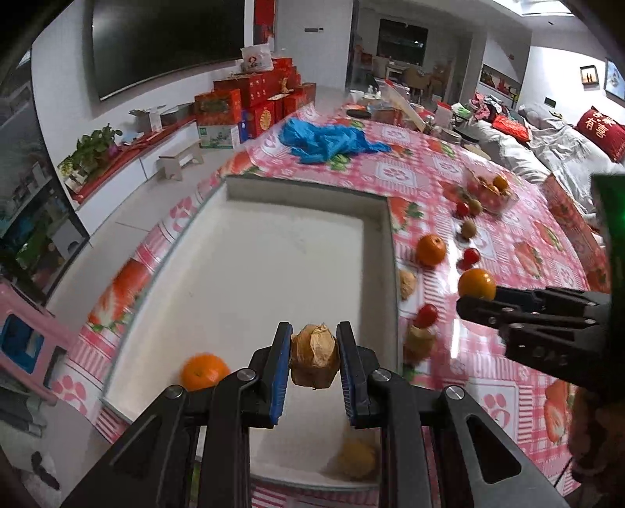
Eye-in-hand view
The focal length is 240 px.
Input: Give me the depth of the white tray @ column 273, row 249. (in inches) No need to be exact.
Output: 10 in
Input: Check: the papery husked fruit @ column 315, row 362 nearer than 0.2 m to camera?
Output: Yes
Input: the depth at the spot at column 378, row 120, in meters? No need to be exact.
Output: 0.75 m
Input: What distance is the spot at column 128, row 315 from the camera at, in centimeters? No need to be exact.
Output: 16 cm
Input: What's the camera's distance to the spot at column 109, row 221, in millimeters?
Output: 1046 mm
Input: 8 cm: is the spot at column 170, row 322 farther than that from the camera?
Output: Yes
